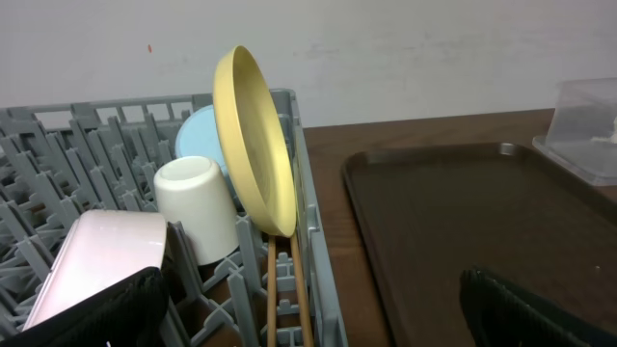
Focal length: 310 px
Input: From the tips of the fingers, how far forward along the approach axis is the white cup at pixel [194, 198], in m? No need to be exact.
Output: about 0.16 meters
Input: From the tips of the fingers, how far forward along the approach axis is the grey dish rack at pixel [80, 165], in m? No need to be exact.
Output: about 0.27 meters
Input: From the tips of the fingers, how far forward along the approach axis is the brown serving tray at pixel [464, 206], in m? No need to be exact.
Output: about 0.26 meters
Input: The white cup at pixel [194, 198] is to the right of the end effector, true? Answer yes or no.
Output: no
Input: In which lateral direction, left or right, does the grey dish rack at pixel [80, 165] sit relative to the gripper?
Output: left
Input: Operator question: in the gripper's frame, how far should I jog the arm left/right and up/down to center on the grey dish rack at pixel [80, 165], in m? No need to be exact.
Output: 0.28 meters to the left, 0.08 meters down
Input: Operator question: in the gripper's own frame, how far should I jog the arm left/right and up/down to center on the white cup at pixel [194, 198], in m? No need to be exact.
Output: 0.10 meters to the left, 0.06 meters down
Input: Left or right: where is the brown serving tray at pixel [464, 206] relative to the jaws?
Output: right
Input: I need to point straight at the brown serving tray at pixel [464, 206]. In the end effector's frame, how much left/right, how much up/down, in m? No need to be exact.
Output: 0.19 meters to the right, 0.13 meters down
